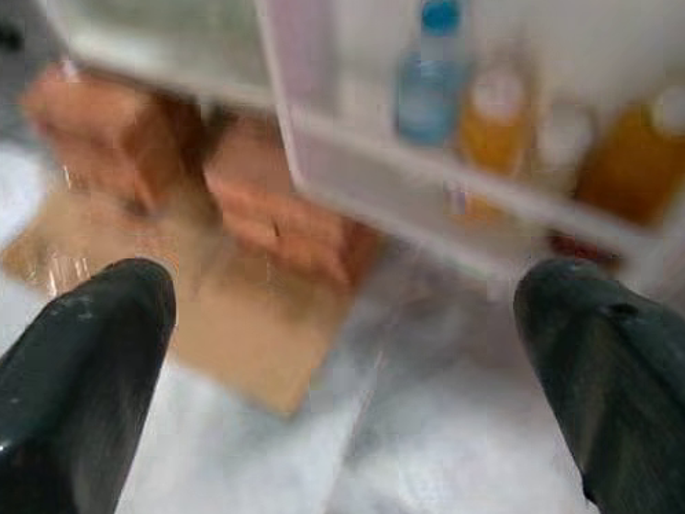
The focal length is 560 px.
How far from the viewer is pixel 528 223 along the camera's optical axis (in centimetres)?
52.7

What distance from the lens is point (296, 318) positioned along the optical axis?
2.808ft

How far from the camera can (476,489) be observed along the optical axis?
732mm

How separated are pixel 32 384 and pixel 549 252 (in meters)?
0.535

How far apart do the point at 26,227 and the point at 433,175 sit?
0.778 meters

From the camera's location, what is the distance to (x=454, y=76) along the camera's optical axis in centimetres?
45.8

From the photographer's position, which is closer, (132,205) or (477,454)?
(477,454)

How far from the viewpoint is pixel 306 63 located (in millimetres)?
488

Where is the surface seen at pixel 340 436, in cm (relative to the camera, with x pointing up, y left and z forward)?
(-24.7, 0.4, 77.3)

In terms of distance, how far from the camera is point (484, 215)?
1.764 ft

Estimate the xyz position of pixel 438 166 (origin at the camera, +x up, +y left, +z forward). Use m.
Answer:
(0.079, -0.084, 0.502)

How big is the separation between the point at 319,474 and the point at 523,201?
18.38 inches

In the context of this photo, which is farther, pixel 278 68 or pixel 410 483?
pixel 410 483

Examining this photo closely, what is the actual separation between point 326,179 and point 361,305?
0.322 m

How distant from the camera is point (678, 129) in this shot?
0.401m

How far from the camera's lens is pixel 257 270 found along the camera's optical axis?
896 millimetres

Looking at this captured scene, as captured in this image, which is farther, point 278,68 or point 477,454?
point 477,454
